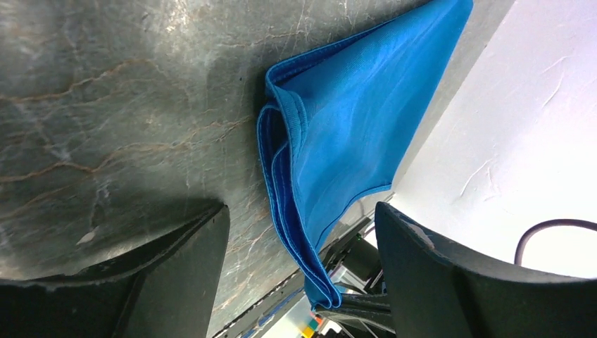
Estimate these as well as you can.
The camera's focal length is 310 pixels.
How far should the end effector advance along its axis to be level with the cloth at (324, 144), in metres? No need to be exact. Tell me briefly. Roughly 0.05 m ahead of the tips.
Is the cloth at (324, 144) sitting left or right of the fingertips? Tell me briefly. Right, as far as I can tell.
